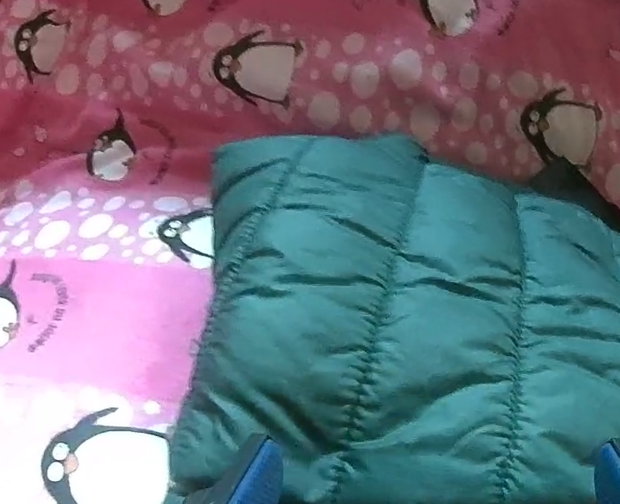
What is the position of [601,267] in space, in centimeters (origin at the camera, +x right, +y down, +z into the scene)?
(11.6, 0.4, 17.9)

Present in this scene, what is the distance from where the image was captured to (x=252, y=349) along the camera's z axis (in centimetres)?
14.3

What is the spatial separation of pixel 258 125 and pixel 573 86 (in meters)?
0.20

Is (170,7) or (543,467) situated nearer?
(543,467)

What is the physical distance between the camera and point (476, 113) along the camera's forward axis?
287 millimetres

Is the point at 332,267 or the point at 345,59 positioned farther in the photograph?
the point at 345,59

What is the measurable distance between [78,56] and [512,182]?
0.31 meters

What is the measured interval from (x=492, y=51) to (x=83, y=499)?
302mm

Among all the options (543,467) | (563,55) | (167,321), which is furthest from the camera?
(563,55)

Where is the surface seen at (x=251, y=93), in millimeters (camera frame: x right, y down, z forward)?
(-39, -97, 299)

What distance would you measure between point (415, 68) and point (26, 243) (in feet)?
0.79

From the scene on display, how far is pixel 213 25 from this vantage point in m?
0.30

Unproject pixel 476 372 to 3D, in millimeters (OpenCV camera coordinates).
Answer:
(48, 35, 138)

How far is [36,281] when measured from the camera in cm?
22.7

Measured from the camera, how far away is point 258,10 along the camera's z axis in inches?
11.45

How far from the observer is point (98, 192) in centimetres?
28.9

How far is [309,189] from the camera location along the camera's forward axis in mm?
192

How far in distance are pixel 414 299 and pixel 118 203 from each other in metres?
0.20

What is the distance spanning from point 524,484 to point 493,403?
2.5cm

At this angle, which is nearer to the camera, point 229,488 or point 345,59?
point 229,488

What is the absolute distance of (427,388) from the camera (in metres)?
0.14

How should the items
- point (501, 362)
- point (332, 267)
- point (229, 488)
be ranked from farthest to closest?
point (332, 267)
point (501, 362)
point (229, 488)

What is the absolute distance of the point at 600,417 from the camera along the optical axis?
0.415 ft
